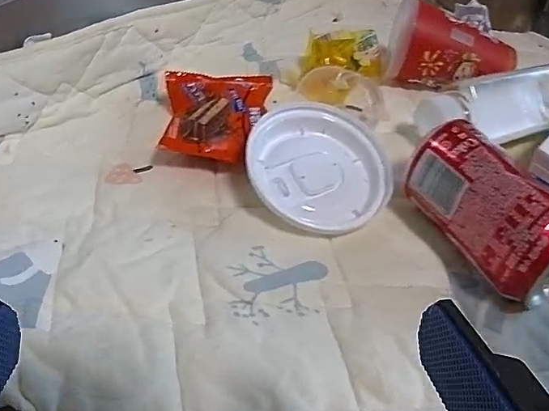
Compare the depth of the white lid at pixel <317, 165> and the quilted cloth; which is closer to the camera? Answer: The quilted cloth.
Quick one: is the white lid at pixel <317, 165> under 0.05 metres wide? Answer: No.
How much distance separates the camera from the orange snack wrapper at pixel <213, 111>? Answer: 0.347 metres.
